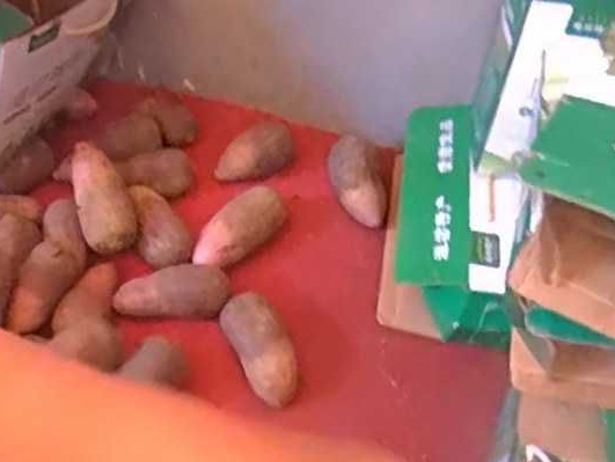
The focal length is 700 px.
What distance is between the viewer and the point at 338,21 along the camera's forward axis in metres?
1.016

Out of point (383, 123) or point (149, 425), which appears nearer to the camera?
point (149, 425)

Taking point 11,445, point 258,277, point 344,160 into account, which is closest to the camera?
point 11,445

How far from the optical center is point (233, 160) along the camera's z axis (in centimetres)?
105.5

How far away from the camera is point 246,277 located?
37.55 inches

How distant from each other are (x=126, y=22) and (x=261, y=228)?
0.415m

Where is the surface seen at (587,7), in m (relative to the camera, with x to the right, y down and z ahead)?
(0.291, -0.234, 0.758)

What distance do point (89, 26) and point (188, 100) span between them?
0.296 meters

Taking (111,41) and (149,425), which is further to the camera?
(111,41)

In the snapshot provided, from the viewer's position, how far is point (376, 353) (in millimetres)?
932

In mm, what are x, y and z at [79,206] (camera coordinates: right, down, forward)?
(-302, -32, 898)

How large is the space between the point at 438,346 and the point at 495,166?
254mm

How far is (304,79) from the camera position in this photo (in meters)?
1.086

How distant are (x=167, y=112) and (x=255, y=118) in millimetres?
152

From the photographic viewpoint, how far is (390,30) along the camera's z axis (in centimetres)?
103.9

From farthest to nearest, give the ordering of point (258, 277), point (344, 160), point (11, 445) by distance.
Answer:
point (344, 160) > point (258, 277) > point (11, 445)

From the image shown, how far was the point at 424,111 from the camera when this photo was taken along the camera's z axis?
1.087 m

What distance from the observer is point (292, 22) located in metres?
1.007

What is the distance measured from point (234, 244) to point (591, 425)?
47.9 cm

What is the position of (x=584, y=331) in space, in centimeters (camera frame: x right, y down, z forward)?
(22.6, 8.3, 59.4)

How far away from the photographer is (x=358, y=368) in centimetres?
91.5

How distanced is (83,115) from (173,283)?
1.107 feet

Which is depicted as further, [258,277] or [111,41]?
[111,41]
